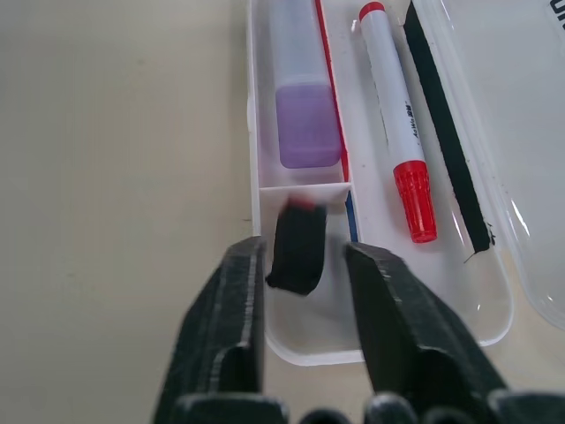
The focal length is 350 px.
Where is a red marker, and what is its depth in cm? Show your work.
Pixel: (396, 118)
Edge pixels: (384, 126), (414, 118)
Size in the image = sqrt((414 - 384)**2 + (126 - 118)**2) = 31 px
Physical size ~ 1.2 cm
Depth = focal length * physical size / size in the image = 350 * 1.2 / 31 = 13.5 cm
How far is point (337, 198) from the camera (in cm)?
13.5
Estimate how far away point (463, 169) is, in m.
0.137
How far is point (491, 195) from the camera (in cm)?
13.2
